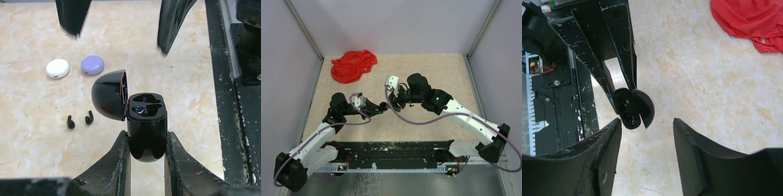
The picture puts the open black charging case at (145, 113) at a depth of 13.1 cm.
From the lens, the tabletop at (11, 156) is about 41.2 cm away.
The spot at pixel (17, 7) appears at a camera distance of 75.0 cm.
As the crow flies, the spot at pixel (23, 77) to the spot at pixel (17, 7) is 32.8 cm.
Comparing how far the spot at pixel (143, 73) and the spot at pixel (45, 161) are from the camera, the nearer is the spot at pixel (45, 161).
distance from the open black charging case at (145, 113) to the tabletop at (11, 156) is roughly 36.1 cm
